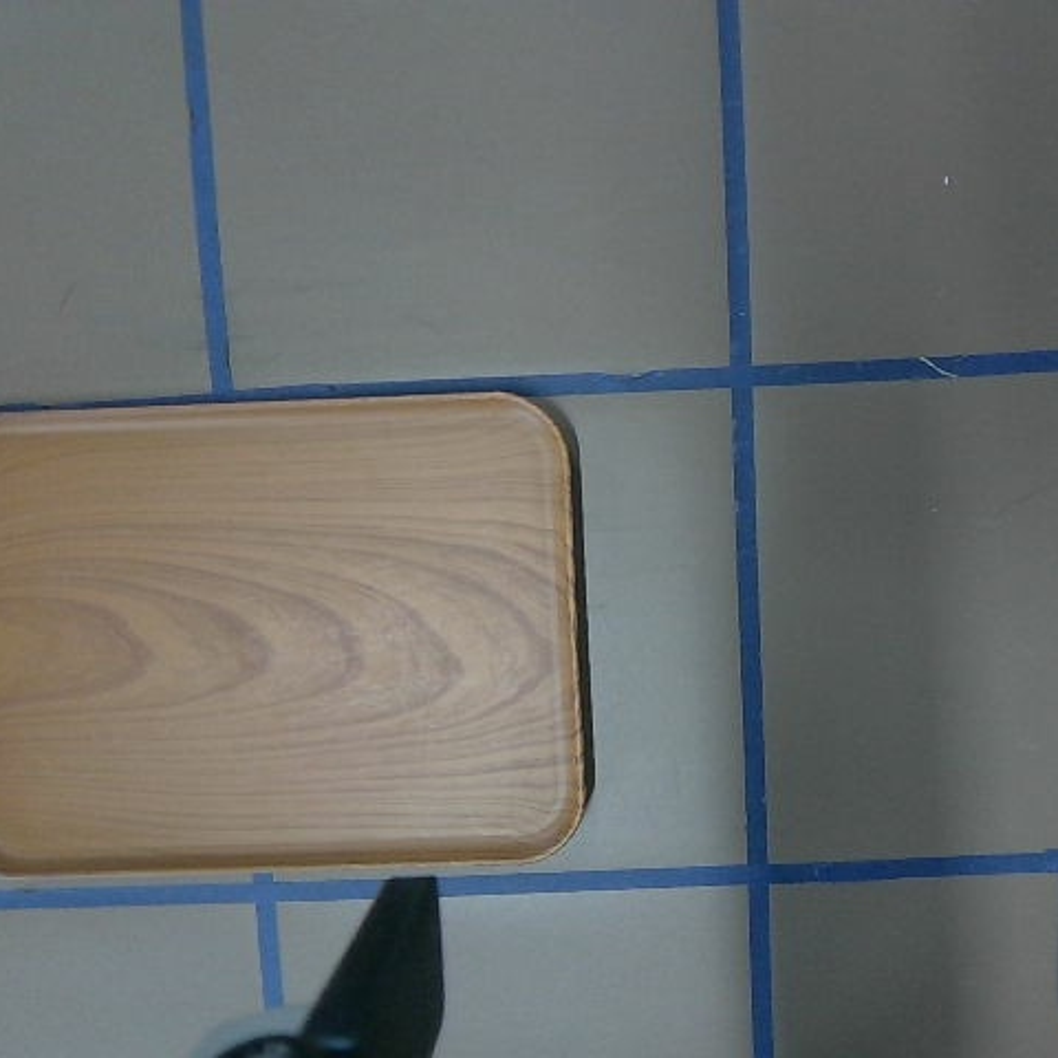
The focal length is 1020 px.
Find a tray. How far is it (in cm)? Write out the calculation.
Position in the image: (265, 633)
Endpoints: (258, 403), (271, 868)
Size in pixels = √((271 - 258)² + (868 - 403)²) = 465 px
Physical size ≈ 22.7 cm
Depth = focal length × physical size / size in pixels = 1020 × 22.7 / 465 = 49.8 cm
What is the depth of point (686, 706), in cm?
49.2
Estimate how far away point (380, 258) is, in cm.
47.4
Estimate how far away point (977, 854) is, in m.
0.498
